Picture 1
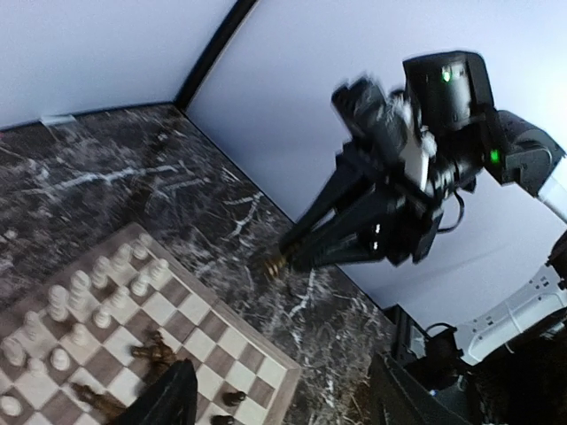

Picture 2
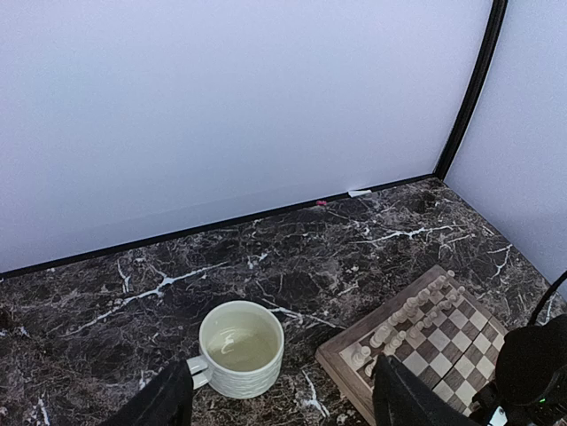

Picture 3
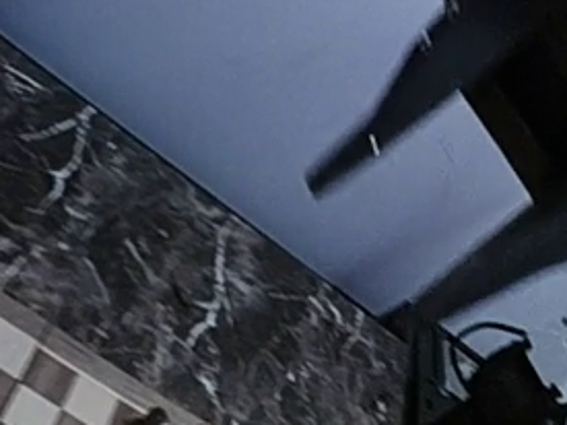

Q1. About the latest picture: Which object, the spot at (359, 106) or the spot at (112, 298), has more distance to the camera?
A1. The spot at (359, 106).

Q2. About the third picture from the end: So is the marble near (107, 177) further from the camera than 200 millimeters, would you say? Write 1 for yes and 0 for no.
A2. 1

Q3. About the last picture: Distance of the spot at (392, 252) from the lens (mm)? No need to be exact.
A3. 792 millimeters.

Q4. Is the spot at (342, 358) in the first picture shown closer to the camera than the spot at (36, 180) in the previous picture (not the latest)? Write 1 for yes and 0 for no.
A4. 0

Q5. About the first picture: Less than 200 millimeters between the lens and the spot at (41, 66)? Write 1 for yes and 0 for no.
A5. 0

